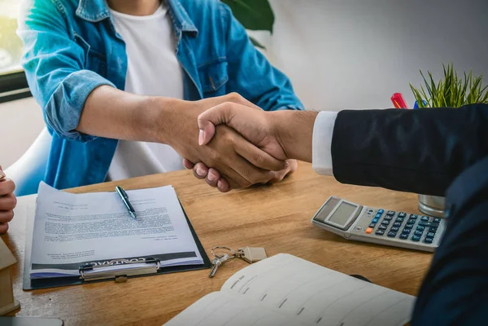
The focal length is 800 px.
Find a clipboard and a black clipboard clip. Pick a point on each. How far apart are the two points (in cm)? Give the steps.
Clipboard: at (103, 275), depth ≈ 95.6 cm
Black clipboard clip: at (119, 272), depth ≈ 95.8 cm
Gap in the image plane ≈ 1.8 cm
Depth gap = 95.8 - 95.6 = 0.2 cm
Total distance = √(gap in the image plane² + depth gap²) = √(1.8² + 0.2²) = 1.8 cm
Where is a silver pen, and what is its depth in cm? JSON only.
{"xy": [126, 201], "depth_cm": 111.4}
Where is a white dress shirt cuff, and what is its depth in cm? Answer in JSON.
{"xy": [323, 142], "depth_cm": 112.4}
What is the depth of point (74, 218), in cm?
107.6
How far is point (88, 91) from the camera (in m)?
1.280
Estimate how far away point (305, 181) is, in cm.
123.7
